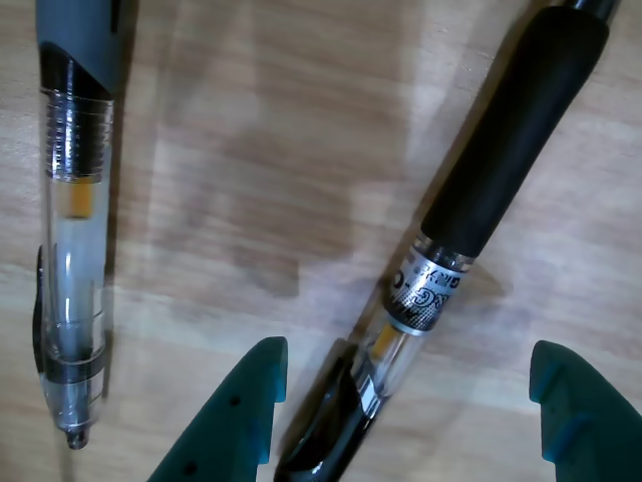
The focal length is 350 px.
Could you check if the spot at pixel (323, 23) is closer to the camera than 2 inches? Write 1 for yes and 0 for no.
0
